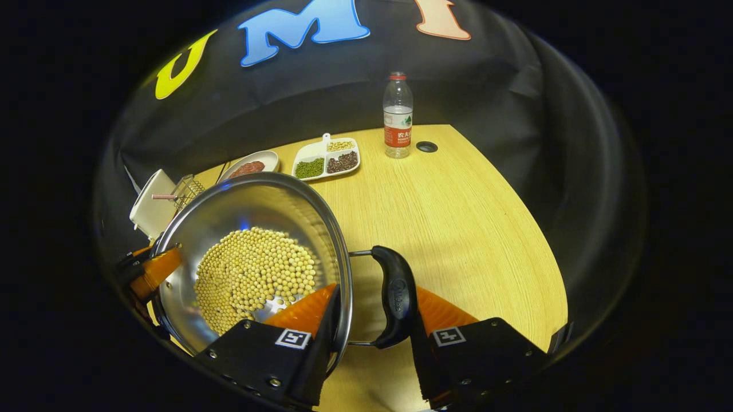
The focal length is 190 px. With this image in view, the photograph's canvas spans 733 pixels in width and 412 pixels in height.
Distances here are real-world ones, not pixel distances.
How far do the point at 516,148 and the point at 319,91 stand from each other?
693mm

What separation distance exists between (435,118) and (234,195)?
0.58m

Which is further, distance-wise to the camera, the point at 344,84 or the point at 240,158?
the point at 240,158

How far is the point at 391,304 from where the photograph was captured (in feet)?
0.32

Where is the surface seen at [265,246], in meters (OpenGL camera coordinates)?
(-0.120, -0.049, -0.191)

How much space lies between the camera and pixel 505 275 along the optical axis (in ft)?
0.67

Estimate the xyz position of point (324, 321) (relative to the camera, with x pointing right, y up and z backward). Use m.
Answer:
(-0.023, -0.068, -0.082)

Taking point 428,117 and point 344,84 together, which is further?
point 428,117

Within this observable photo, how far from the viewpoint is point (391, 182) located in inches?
13.95

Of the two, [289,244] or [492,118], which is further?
[492,118]

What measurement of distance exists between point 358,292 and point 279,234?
0.431 ft

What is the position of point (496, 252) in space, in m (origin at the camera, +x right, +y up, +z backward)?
(0.203, -0.074, -0.232)

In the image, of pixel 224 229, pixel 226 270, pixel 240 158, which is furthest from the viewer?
pixel 240 158

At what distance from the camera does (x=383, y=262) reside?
0.12 metres

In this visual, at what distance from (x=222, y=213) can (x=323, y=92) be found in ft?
1.38

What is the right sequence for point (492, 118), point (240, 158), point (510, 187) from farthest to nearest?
point (240, 158) → point (492, 118) → point (510, 187)

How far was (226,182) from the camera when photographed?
0.18 meters

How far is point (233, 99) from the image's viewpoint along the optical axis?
0.33 m

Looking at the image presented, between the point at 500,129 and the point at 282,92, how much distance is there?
704mm

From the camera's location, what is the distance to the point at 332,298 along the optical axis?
10.5 centimetres

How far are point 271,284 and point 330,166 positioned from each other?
299 mm

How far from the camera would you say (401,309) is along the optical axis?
0.308 feet

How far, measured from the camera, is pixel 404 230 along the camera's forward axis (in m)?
0.28
